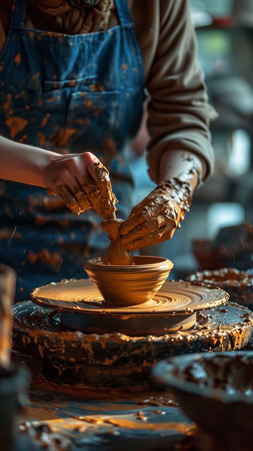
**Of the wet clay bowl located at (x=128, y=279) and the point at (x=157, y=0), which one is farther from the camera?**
the point at (x=157, y=0)

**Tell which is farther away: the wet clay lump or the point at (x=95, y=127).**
the point at (x=95, y=127)

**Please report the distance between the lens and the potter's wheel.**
1.09 meters

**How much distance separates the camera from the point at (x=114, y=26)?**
1.54 meters

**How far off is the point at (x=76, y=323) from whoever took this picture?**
1.13 meters

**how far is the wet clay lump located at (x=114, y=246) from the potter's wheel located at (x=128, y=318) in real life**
0.19 meters

